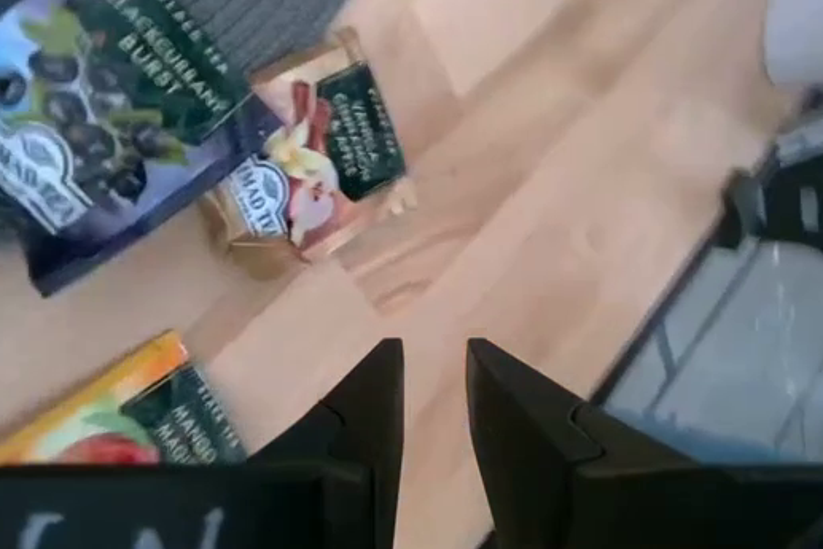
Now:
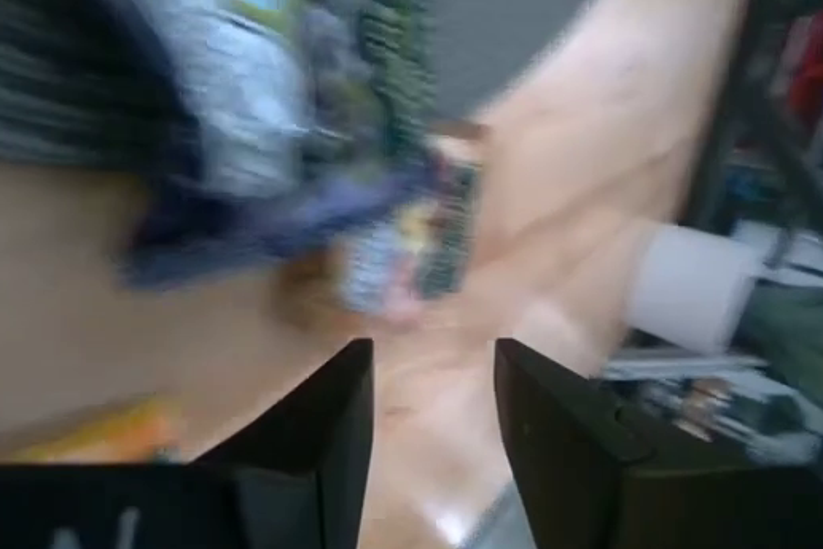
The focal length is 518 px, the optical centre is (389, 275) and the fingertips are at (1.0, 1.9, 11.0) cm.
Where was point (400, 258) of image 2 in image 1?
[290, 185]
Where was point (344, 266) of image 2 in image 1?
[235, 211]
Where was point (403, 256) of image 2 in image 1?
[293, 182]
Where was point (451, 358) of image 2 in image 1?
[460, 226]
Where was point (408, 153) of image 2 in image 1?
[211, 118]
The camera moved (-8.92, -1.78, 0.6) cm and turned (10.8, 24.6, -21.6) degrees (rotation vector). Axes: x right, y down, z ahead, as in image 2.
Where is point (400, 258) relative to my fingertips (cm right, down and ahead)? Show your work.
In image 1: (290, 185)
Lens distortion: small
Without the rotation = (290, 185) rotated by (-10.8, -24.6, 21.6) degrees = (64, 194)
Parallax in x = 64 - 400 = -336 px
Pixels from centre = 64 - 389 = -325 px
Depth = (focal length · move right - pixels from centre · move ahead) / parallax = (518 · (-8.92) - (-325) · 0.6) / (-336) = (-4620.56 - (-195)) / (-336) = -4425.56 / (-336) = 13.2 cm
Right of the camera = (x - centre x) · depth / focal length = (400 - 389) · 13.2 / 518 = 0.3 cm
Down from the camera = (y - centre y) · depth / focal length = (258 - 275) · 13.2 / 518 = -0.4 cm
Offset = (right, down, depth) - fingertips = (0.3, -0.4, 13.2) - (1.0, 1.9, 11.0) = (-0.7, -2.3, 2.2) cm
Between the fingers? no
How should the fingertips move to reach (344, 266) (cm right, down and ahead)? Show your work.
In image 1: (235, 211)
Lens distortion: small
Without the rotation = (235, 211) rotated by (-10.8, -24.6, 21.6) degrees = (-24, 192)
Parallax in x = -24 - 344 = -368 px
Pixels from centre = -24 - 389 = -413 px
Depth = (focal length · move right - pixels from centre · move ahead) / parallax = (518 · (-8.92) - (-413) · 0.6) / (-368) = (-4620.56 - (-247.8)) / (-368) = -4372.76 / (-368) = 11.9 cm
Right of the camera = (x - centre x) · depth / focal length = (344 - 389) · 11.9 / 518 = -1.0 cm
Down from the camera = (y - centre y) · depth / focal length = (266 - 275) · 11.9 / 518 = -0.2 cm
Offset = (right, down, depth) - fingertips = (-1.0, -0.2, 11.9) - (1.0, 1.9, 11.0) = (-2.0, -2.1, 0.9) cm
Between the fingers? no
